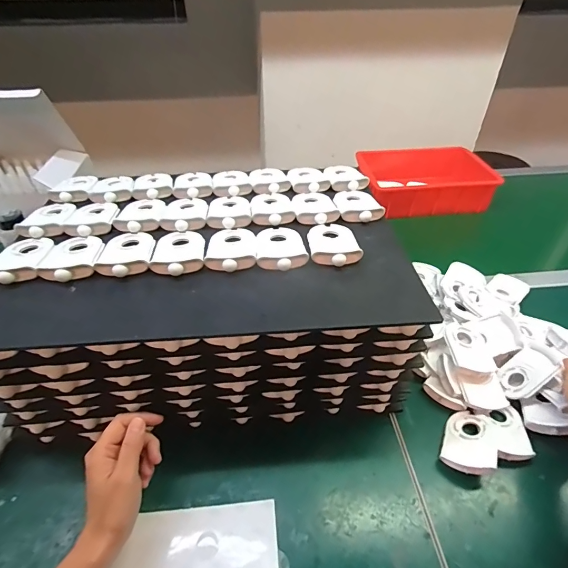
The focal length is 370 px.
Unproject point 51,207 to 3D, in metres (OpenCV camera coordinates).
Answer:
(-0.328, -0.107, 0.526)

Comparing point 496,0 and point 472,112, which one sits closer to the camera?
point 496,0

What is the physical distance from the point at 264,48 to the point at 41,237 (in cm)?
92.2

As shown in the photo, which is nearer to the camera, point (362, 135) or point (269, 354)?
point (269, 354)

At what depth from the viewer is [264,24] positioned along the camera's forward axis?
41.23 inches

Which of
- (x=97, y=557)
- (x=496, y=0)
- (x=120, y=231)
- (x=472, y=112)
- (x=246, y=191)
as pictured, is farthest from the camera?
(x=472, y=112)

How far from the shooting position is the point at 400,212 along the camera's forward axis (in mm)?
860

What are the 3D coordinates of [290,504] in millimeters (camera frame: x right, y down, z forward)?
(7, 248, 419)

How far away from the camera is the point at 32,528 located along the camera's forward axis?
0.389 m

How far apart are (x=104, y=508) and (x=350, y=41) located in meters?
1.326

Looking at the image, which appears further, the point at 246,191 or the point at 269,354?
the point at 246,191

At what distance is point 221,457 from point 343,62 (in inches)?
48.37

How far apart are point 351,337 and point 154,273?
228 millimetres

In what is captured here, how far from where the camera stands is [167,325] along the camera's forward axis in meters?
0.356

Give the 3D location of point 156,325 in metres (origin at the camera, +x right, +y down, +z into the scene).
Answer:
(-0.122, 0.040, 0.356)

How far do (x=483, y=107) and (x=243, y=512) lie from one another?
1.437 m

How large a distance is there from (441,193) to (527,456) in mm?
569

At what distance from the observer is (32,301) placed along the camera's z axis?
14.84 inches

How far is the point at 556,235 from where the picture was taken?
126.1 centimetres

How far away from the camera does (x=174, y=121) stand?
1.860 metres

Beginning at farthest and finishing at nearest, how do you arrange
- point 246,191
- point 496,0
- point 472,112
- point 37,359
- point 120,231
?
point 472,112 → point 496,0 → point 246,191 → point 120,231 → point 37,359

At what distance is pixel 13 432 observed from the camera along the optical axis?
43.8 centimetres

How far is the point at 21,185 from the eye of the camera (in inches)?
32.64
